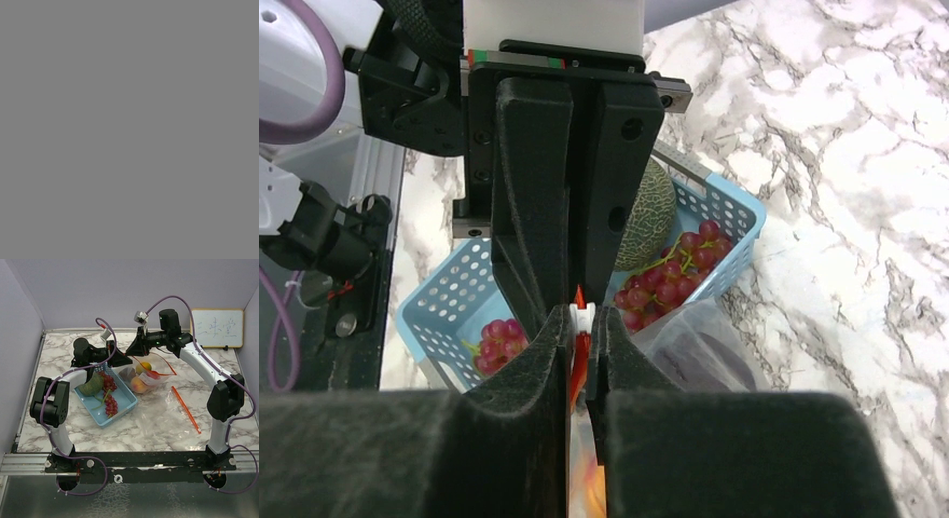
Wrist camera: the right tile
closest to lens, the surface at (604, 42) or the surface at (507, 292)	the surface at (604, 42)
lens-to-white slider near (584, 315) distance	13.5 cm
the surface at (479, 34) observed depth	12.9 cm
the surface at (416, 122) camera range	23.2 cm
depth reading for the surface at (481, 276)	44.9 cm
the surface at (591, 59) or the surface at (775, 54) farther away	the surface at (775, 54)
